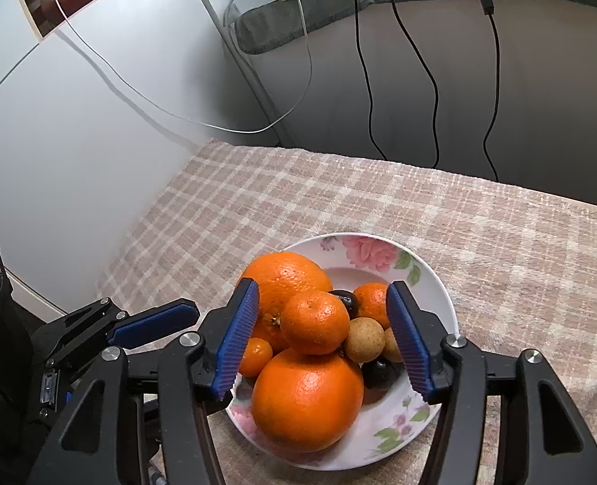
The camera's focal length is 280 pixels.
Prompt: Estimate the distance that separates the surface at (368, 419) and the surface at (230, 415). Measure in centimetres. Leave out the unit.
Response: 9.6

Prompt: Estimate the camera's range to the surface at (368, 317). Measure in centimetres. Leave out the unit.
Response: 17.2

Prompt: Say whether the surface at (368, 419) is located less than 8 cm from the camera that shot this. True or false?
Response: False.

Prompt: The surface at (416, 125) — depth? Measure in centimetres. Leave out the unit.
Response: 36.6

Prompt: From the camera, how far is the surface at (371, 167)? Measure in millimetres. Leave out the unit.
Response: 303

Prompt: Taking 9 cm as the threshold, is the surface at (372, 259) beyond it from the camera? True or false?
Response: True.

